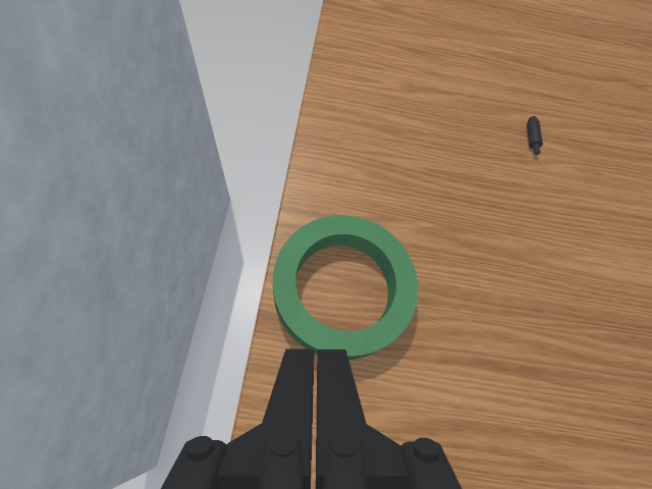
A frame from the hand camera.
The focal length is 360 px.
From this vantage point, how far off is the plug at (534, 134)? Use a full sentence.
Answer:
The z-distance from the camera to the plug at (534, 134) is 14.6 inches.
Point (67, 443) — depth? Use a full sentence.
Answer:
The distance from the camera to point (67, 443) comes out to 20.8 inches.
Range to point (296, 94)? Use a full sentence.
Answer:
In this image, the depth of point (296, 94) is roughly 59.6 inches.
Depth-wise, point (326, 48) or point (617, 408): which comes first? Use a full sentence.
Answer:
Out of point (326, 48) and point (617, 408), closest to the camera is point (617, 408).
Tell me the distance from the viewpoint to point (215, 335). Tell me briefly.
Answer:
Point (215, 335) lies at roughly 43.1 inches from the camera.
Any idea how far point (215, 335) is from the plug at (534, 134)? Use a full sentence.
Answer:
The actual distance between point (215, 335) and the plug at (534, 134) is close to 38.8 inches.
